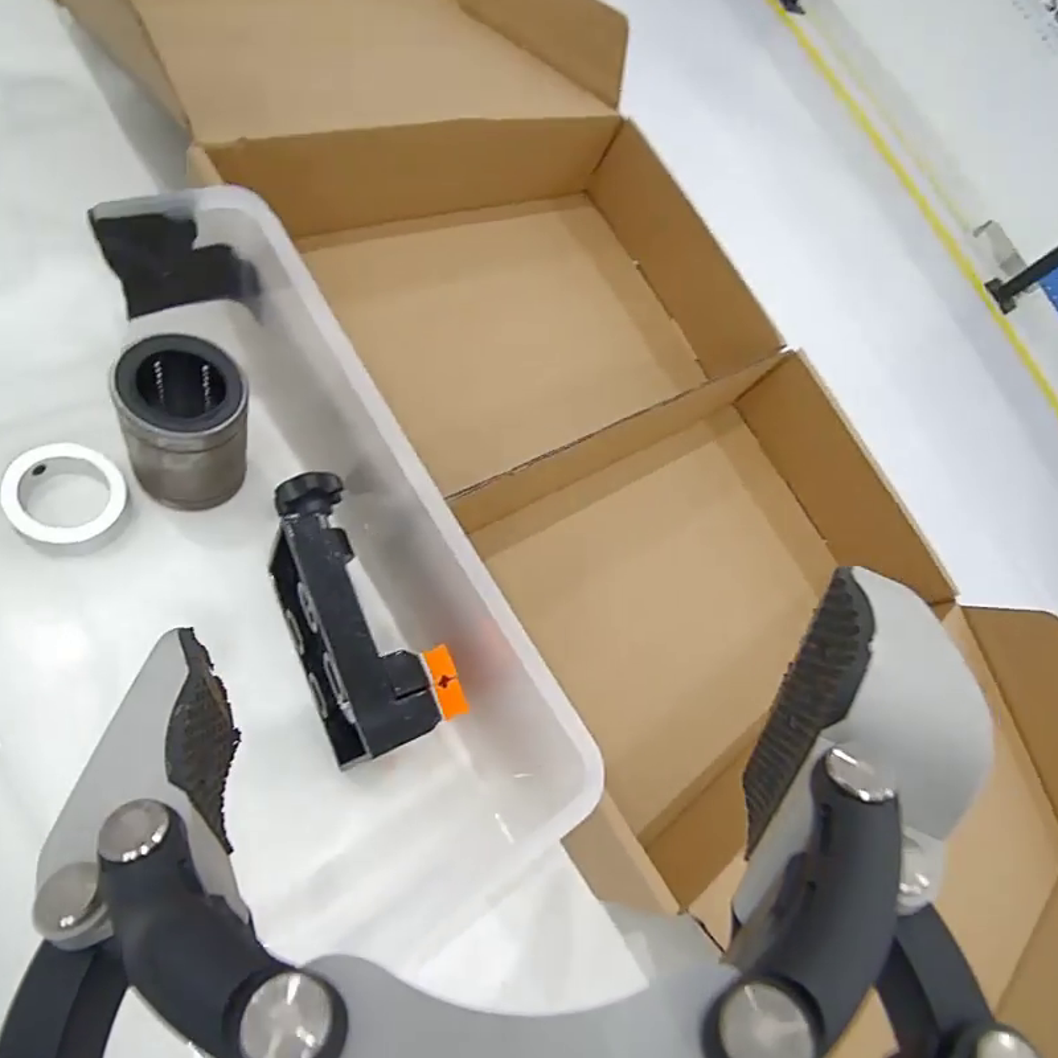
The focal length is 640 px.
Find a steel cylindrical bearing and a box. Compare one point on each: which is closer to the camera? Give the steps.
Steel cylindrical bearing: at (179, 393), depth ≈ 28.2 cm
Box: at (655, 475), depth ≈ 43.8 cm
Comparison: 28.2 < 43.8
Closer to the camera: steel cylindrical bearing
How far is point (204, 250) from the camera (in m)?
0.28
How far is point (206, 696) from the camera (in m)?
0.10
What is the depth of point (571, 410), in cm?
42.7
